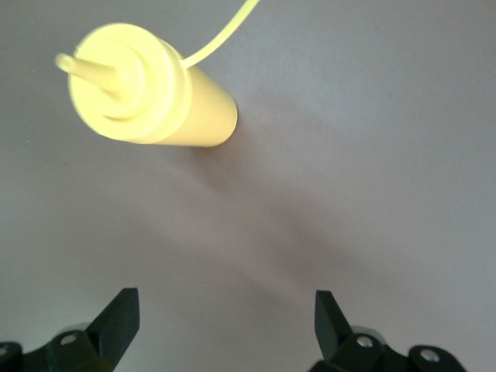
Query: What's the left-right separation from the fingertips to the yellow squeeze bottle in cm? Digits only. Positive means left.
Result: 4.5
